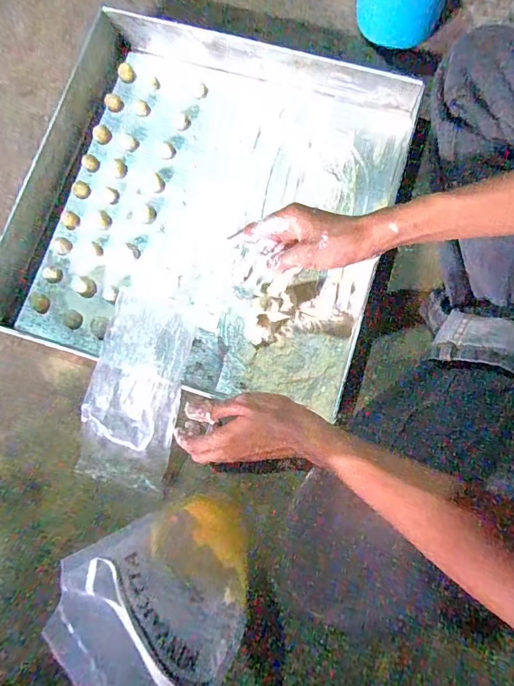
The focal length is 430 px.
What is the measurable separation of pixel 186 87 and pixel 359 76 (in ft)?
0.802

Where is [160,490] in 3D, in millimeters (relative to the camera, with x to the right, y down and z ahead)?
(-110, 169, 525)

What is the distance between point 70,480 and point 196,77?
1.829ft

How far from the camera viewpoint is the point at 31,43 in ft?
2.040

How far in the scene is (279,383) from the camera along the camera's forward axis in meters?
0.539

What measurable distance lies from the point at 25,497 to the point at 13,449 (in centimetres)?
5.9

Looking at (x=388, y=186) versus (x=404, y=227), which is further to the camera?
(x=388, y=186)

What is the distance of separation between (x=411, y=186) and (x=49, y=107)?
51.1 centimetres

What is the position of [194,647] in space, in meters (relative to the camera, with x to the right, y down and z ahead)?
(-0.046, 0.233, 0.355)

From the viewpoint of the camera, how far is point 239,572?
444mm

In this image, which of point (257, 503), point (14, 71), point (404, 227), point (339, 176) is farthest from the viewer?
point (14, 71)

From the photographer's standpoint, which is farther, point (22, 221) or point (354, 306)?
point (22, 221)

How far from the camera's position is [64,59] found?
24.17 inches

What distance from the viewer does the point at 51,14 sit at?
61.7cm

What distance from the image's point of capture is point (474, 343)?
43.3 cm

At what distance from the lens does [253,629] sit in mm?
402

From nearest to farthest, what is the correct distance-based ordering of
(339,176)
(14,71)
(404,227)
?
(404,227), (339,176), (14,71)

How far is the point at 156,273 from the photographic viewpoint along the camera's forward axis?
571 millimetres

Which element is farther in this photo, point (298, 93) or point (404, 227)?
point (298, 93)

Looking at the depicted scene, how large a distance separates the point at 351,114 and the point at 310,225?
28.3cm

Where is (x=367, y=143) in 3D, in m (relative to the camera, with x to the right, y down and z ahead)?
(0.153, -0.274, 0.553)

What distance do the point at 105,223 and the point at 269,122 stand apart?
10.35 inches

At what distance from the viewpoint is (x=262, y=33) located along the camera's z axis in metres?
0.594
